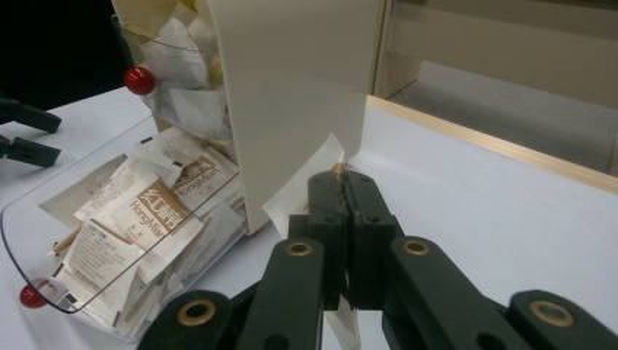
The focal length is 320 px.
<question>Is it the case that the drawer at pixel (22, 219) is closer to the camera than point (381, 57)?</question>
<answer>yes</answer>
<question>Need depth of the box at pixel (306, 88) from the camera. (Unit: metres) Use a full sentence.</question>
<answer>The box at pixel (306, 88) appears at a camera distance of 0.227m.</answer>
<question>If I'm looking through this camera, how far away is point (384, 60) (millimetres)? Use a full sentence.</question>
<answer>The range from the camera to point (384, 60) is 1703mm.</answer>
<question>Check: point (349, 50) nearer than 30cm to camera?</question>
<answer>yes</answer>
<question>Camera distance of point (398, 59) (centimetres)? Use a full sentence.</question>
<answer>Measured from the camera, point (398, 59) is 180.8cm away.</answer>
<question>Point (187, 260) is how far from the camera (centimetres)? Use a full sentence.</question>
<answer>The estimated depth of point (187, 260) from the camera is 20.8cm.</answer>
